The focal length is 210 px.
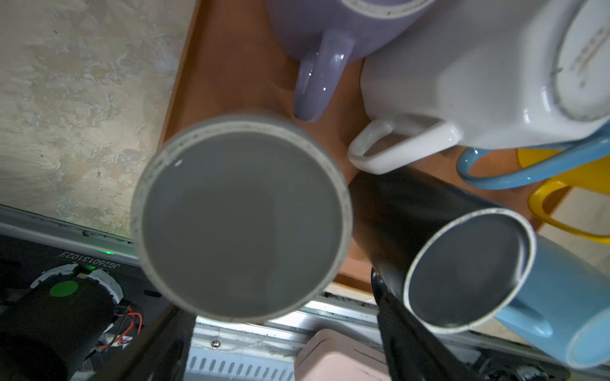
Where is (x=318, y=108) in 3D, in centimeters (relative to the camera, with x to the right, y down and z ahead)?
(1.5, -4.0, 12.2)

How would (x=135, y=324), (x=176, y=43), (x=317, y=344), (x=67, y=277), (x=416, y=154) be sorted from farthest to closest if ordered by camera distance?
1. (x=317, y=344)
2. (x=135, y=324)
3. (x=67, y=277)
4. (x=176, y=43)
5. (x=416, y=154)

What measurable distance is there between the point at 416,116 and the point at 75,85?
230 mm

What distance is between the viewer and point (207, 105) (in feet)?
0.541

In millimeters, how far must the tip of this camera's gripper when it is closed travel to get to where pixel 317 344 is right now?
188

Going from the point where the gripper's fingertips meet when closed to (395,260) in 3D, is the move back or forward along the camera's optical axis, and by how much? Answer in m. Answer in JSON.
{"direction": "forward", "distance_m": 0.031}

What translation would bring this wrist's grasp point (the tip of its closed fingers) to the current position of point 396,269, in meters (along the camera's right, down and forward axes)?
(0.060, -0.005, 0.028)

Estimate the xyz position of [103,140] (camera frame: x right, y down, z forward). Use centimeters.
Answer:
(-14.6, -3.1, 16.5)

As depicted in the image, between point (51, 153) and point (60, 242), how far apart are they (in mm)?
74

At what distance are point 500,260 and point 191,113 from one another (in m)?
0.222

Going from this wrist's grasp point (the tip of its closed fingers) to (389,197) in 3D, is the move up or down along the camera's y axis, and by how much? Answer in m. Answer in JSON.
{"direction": "up", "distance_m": 0.042}

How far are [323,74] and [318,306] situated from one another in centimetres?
22.8

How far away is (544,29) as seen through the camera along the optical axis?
2.80 inches

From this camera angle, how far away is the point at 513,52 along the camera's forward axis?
0.076 metres

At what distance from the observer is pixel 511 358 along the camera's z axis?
1.051ft

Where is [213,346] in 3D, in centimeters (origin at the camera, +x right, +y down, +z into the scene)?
(-8.7, 16.7, 23.5)

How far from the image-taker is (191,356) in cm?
23.7

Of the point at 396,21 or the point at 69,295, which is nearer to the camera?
the point at 396,21

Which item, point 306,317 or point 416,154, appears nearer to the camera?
point 416,154

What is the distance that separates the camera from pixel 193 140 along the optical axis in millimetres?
61

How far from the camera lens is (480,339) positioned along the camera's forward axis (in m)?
0.304

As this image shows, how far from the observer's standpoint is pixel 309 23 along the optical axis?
102mm

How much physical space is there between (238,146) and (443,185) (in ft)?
0.446

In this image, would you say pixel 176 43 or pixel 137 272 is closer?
pixel 176 43

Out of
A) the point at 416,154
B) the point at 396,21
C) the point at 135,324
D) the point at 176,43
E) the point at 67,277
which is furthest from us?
the point at 135,324

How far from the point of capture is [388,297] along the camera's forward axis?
88 millimetres

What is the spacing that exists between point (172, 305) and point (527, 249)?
0.180 metres
